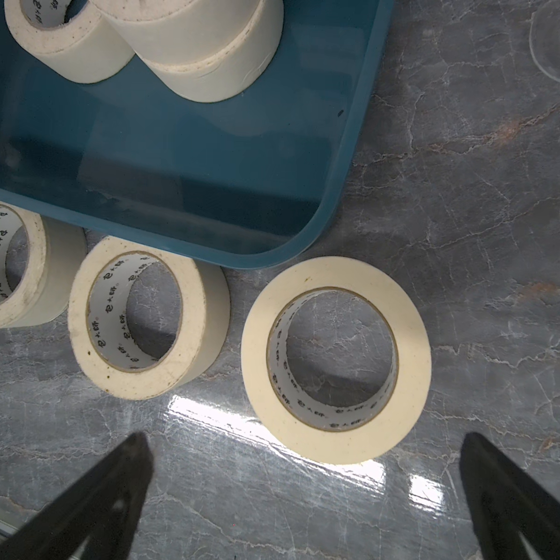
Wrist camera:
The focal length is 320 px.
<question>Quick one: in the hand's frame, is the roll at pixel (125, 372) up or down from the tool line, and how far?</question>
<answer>Down by 0.071 meters.</answer>
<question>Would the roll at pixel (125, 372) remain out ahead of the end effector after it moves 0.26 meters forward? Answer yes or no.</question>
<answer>No.</answer>
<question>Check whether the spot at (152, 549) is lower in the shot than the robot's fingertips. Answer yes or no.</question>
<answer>Yes.</answer>
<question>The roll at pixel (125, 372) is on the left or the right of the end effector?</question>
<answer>Left.</answer>
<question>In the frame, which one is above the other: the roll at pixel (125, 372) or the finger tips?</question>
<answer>The roll at pixel (125, 372).</answer>
